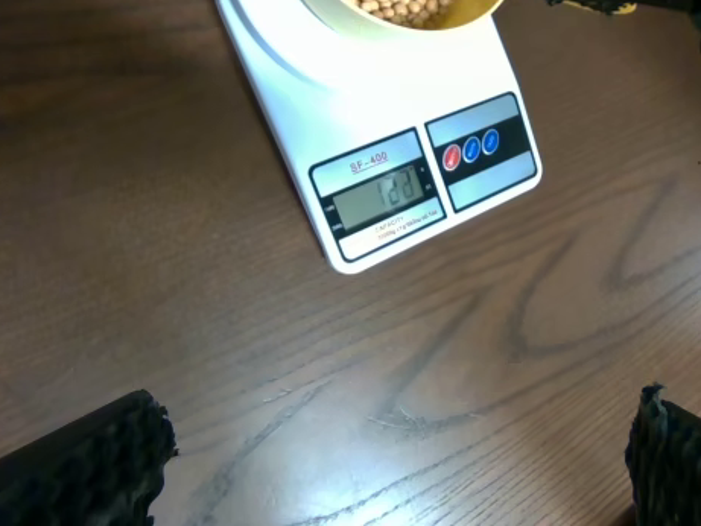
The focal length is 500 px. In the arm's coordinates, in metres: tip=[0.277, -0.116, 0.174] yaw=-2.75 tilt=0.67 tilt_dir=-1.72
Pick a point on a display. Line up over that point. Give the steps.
Display: at (380, 196)
Spot straight below the gripper: (272, 346)
Offset right in the image ≈ 0.053 m
Offset up in the image ≈ 0.083 m
Image right, in the arm's axes = (cos(yaw), sin(yaw)) = (cos(-2.75), sin(-2.75)) = (-0.924, -0.382)
Image up, in the arm's axes = (-sin(yaw), cos(yaw)) = (0.382, -0.924)
Move = offset right · image right + offset up · image up = 0.053 · (-0.924, -0.382) + 0.083 · (0.382, -0.924) = (-0.017, -0.097) m
New position = tip + move = (0.277, -0.116) + (-0.017, -0.097) = (0.260, -0.213) m
Length of the move = √((-0.017)² + (-0.097)²) = 0.098 m
Lined up already (within 0.02 m)? 0.098 ≥ 0.02, so no
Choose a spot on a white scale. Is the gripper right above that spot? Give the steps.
White scale: at (397, 120)
Spot straight below the gripper: (272, 346)
Offset right in the image ≈ 0.059 m
Offset up in the image ≈ 0.125 m
Image right, in the arm's axes = (cos(yaw), sin(yaw)) = (cos(-2.75), sin(-2.75)) = (-0.924, -0.382)
Image up, in the arm's axes = (-sin(yaw), cos(yaw)) = (0.382, -0.924)
Move = offset right · image right + offset up · image up = 0.059 · (-0.924, -0.382) + 0.125 · (0.382, -0.924) = (-0.007, -0.138) m
New position = tip + move = (0.277, -0.116) + (-0.007, -0.138) = (0.270, -0.254) m
Length of the move = √((-0.007)² + (-0.138)²) = 0.138 m
Lined up (within 0.02 m)? 0.138 ≥ 0.02, so no
